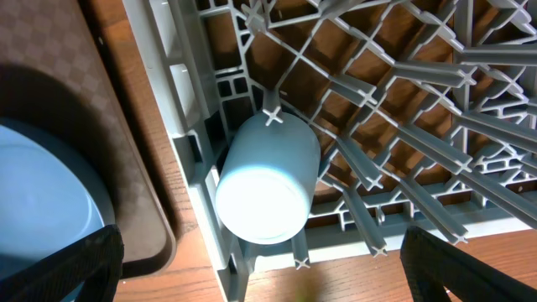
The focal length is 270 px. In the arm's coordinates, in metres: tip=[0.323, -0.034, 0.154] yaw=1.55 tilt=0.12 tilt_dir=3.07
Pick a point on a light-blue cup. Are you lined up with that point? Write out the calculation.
Light-blue cup: pixel (265, 190)
Where the gripper would land: (265, 180)
Offset right in the image ≈ 0.000 m
Offset up in the image ≈ -0.006 m
Image right, in the arm's axes = (cos(yaw), sin(yaw)) = (cos(1.55), sin(1.55)) = (0.021, 1.000)
Image up, in the arm's axes = (-sin(yaw), cos(yaw)) = (-1.000, 0.021)
Move = offset right × image right + offset up × image up = 0.000 × (0.021, 1.000) + (-0.006) × (-1.000, 0.021) = (0.006, 0.000) m
New position = tip + move = (0.323, -0.034) + (0.006, 0.000) = (0.329, -0.034) m
Length of the move = √(0.006² + 0.000²) = 0.006 m
Lined up (within 0.02 m)? 0.006 < 0.02, so yes
